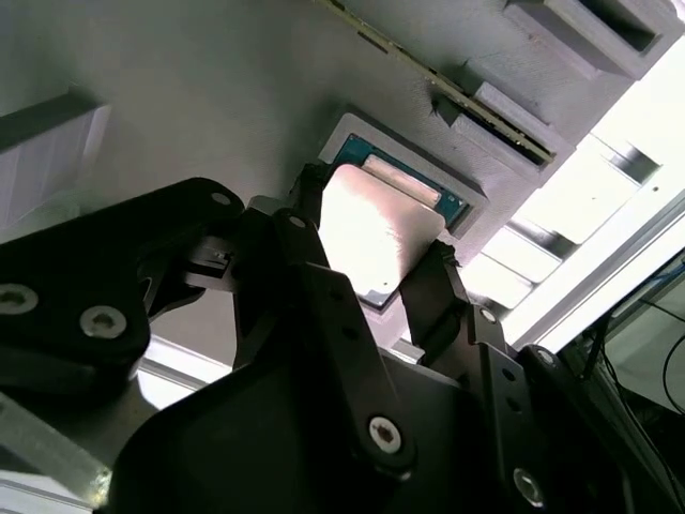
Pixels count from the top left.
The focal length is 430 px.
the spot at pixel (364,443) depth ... 0.059 m.
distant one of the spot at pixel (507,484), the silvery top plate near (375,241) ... The silvery top plate near (375,241).
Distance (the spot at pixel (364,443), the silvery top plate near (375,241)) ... 0.093 m.
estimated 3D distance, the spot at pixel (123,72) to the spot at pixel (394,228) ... 0.101 m.
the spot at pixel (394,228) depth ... 0.144 m.
